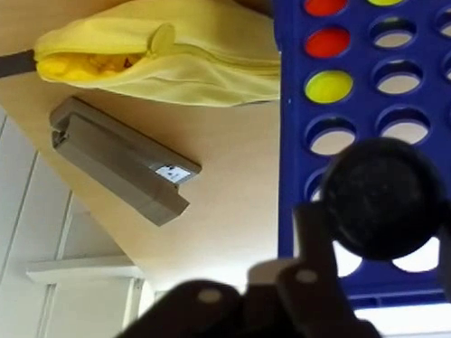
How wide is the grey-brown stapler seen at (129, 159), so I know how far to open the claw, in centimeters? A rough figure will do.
6 cm
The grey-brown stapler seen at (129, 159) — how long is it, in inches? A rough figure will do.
5 in
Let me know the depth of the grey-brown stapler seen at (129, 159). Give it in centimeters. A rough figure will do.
57 cm
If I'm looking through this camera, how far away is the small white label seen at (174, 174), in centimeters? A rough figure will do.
61 cm
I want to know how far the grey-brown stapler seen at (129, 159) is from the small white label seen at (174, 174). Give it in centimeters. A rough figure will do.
5 cm
